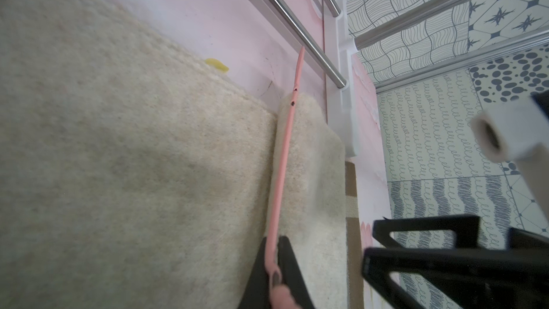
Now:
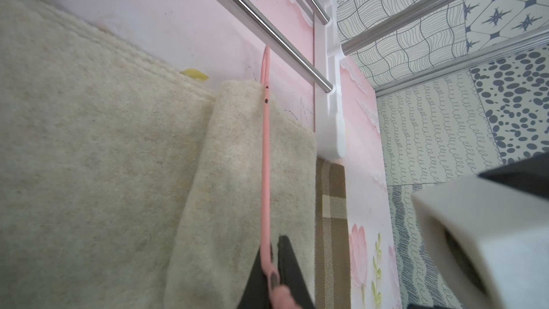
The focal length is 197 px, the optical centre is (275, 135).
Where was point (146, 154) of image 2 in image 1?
[177, 157]
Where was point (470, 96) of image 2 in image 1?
[468, 95]
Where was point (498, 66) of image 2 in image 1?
[496, 65]
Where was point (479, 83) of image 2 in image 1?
[478, 82]
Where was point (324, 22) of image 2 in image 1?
[334, 14]
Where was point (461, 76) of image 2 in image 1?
[460, 74]
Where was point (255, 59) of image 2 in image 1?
[272, 51]
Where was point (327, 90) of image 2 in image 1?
[340, 85]
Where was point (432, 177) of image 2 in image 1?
[431, 173]
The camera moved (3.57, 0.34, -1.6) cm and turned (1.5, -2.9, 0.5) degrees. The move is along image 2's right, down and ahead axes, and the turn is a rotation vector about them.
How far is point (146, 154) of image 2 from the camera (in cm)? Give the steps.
Match in image 1: (177, 157)
Lens distortion: small
Corrected for the turn = (177, 157) rotated by (-1.5, 2.9, -0.5) degrees = (189, 162)
Shift in x = 189 - 146 = 43 px
Pixels from centre = 189 - 275 = -86 px
Depth = (focal length * move right - pixels from centre * move ahead) / shift = (197 * 3.57 - (-86) * (-1.6)) / 43 = (703.29 - 137.6) / 43 = 565.69 / 43 = 13.2 cm
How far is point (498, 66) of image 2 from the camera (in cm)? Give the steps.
Match in image 1: (496, 65)
Lens distortion: small
Corrected for the turn = (496, 65) rotated by (-1.5, 2.9, -0.5) degrees = (517, 65)
Shift in x = 517 - 498 = 19 px
Pixels from centre = 517 - 275 = 242 px
Depth = (focal length * move right - pixels from centre * move ahead) / shift = (197 * 3.57 - 242 * (-1.6)) / 19 = (703.29 - (-387.2)) / 19 = 1090.49 / 19 = 57.4 cm
